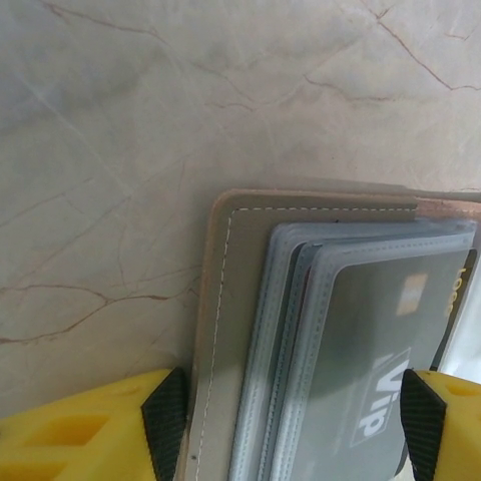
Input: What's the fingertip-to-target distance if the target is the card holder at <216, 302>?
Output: 2.8 centimetres
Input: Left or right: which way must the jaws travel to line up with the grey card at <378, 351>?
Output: right
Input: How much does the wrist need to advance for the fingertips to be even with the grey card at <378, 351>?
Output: 1.1 centimetres
